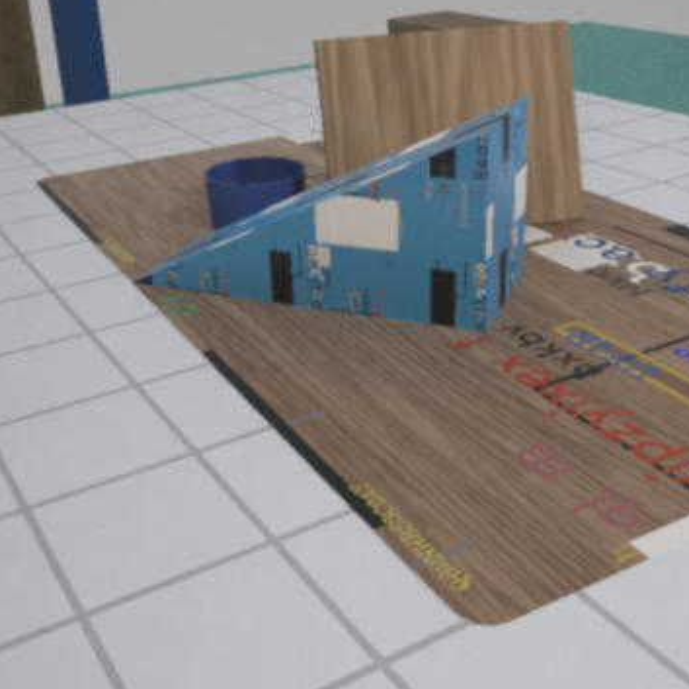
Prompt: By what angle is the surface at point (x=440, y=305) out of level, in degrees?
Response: 90°.

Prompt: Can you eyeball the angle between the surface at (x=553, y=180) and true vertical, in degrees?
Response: 19°.

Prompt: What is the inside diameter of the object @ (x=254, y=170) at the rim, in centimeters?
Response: 5.1 cm.

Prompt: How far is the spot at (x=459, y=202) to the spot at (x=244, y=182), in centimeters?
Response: 19.5 cm.

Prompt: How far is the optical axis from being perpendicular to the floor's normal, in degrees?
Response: 26°.

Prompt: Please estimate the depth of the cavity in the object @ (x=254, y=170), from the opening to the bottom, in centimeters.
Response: 2.1 cm.

